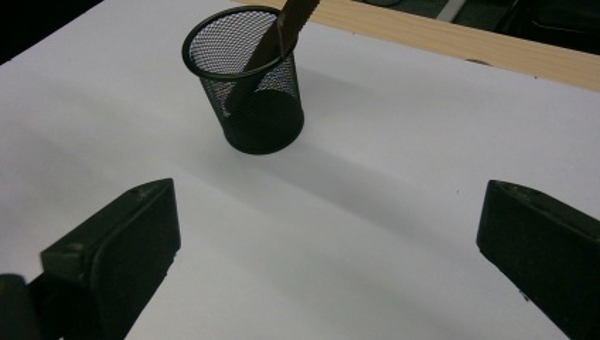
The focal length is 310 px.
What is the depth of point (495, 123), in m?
0.285
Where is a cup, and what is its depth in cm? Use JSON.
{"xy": [248, 85], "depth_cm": 22.1}
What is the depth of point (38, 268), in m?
0.255
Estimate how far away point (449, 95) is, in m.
0.309
